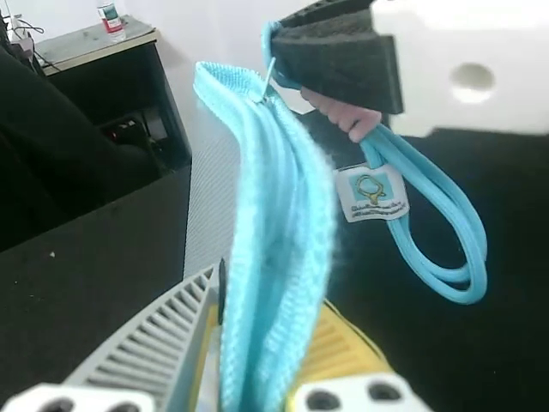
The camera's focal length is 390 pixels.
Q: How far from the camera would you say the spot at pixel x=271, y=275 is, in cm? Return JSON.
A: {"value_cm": 9.2}
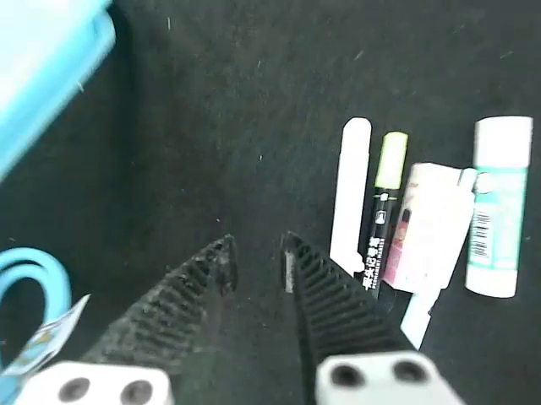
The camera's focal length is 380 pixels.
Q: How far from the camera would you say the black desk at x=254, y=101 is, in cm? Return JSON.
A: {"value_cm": 17.9}
